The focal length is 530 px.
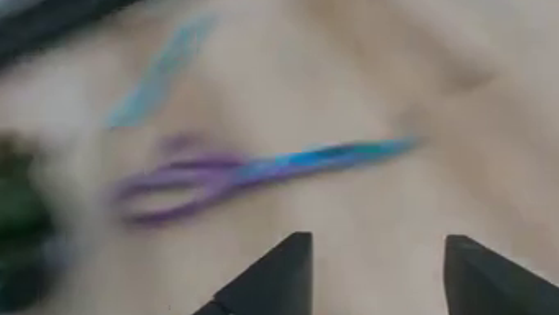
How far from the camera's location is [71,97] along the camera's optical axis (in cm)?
46.9

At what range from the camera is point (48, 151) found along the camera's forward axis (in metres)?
0.435

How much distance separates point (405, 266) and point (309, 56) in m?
0.195

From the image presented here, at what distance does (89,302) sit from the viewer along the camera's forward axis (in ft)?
1.102

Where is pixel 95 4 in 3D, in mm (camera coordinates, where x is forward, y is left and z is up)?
(527, 174, 147)

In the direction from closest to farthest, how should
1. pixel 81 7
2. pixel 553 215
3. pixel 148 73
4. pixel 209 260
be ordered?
pixel 553 215, pixel 209 260, pixel 148 73, pixel 81 7

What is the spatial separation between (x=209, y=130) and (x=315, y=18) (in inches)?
5.26

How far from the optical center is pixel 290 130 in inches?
14.72

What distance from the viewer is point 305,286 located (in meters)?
0.088

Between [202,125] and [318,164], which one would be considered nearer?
[318,164]

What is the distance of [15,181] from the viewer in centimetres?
29.1

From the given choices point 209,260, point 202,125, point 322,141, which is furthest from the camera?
point 202,125

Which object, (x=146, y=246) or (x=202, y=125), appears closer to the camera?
(x=146, y=246)

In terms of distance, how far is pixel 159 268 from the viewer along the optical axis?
1.102 feet

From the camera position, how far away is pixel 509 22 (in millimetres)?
377

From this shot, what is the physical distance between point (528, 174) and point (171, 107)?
26.6cm

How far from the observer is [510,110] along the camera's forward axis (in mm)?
329

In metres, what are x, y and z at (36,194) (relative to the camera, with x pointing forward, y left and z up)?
(0.300, 0.130, -0.020)

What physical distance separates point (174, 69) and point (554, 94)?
294 mm

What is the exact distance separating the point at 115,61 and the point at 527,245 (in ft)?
1.219

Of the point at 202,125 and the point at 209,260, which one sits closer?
the point at 209,260

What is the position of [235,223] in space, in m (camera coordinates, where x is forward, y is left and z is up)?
(0.340, 0.027, -0.042)

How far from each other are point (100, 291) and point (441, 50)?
28.2 centimetres
